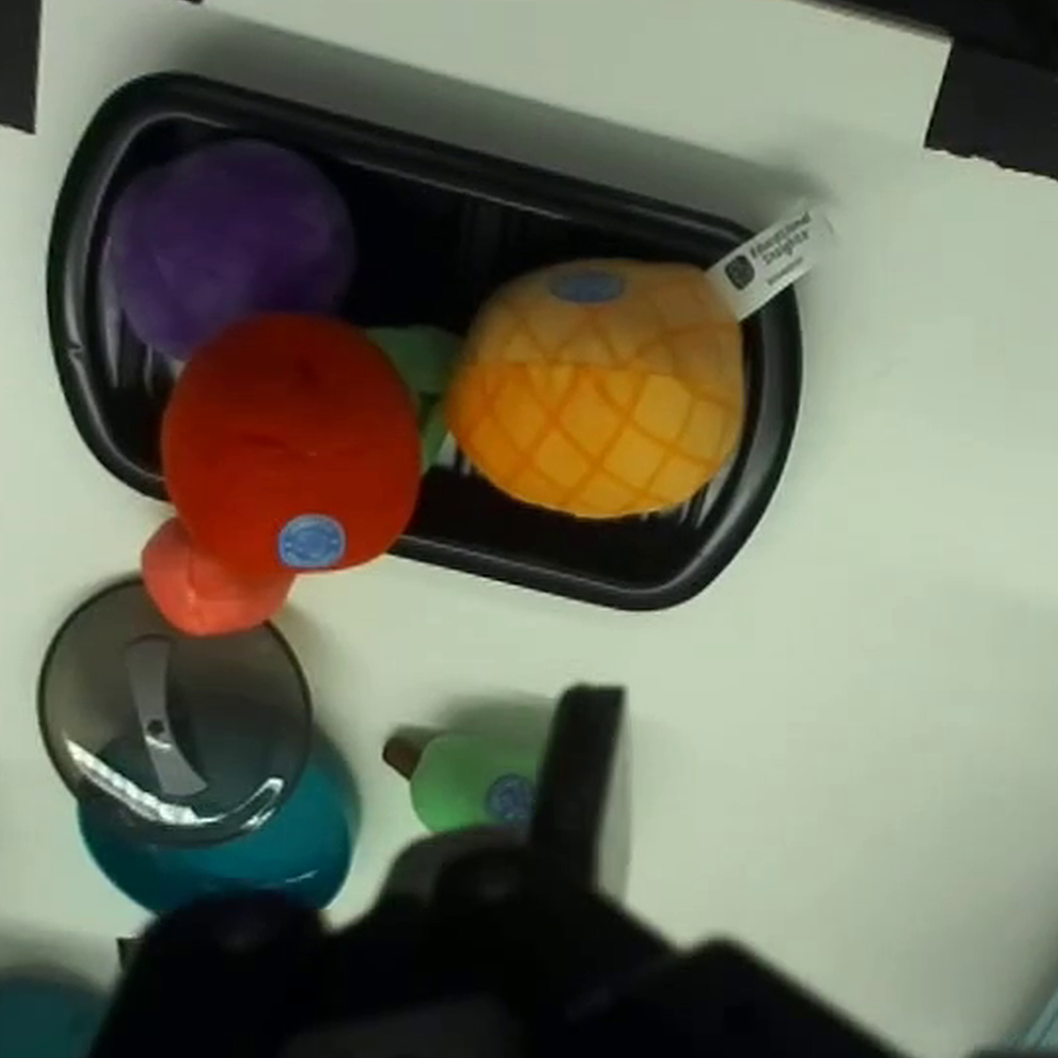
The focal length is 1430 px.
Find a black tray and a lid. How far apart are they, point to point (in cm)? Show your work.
Black tray: pixel (466, 214), depth ≈ 49.4 cm
Lid: pixel (145, 683), depth ≈ 55.4 cm
Gap across the image ≈ 21.5 cm
Depth gap = 55.4 − 49.4 = 6.0 cm
Straight-line distance = √(gap across the image² + depth gap²) = √(21.5² + 6.0²) = 22.3 cm
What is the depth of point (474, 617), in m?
0.574
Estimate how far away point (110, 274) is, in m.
0.476
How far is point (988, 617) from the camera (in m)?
0.569
